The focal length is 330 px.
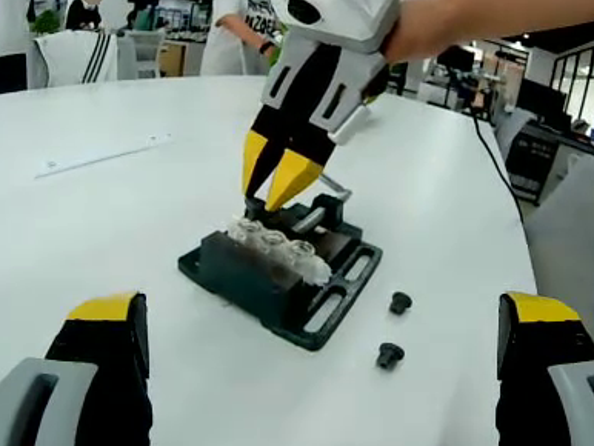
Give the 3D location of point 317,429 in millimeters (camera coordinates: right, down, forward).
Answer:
(10, 130, 172)

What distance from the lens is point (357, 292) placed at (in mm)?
281

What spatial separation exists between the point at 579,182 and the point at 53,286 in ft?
2.081

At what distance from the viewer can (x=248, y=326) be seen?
0.239 meters

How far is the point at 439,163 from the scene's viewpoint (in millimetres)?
721

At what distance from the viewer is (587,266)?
259 mm

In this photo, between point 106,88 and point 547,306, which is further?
point 106,88

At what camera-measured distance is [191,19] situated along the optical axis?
4.427 meters

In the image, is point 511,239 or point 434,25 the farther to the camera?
point 511,239

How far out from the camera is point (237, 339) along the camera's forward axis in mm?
227

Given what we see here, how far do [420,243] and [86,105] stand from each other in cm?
77.9

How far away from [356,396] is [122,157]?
45.3 cm

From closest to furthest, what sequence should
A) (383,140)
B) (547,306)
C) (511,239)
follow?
(547,306) < (511,239) < (383,140)

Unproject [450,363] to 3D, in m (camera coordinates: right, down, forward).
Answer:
(0.120, 0.121, 0.227)

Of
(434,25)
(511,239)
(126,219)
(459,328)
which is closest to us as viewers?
(434,25)

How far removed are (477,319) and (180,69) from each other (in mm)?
4333

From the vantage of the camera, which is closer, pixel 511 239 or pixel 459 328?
pixel 459 328

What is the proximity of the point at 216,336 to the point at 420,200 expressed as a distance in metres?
0.403

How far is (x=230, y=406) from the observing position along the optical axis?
177mm

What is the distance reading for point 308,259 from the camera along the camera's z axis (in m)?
0.237

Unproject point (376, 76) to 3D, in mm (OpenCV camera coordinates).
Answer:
(54, -99, 199)

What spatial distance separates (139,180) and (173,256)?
0.567 feet

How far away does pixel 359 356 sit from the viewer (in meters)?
0.230
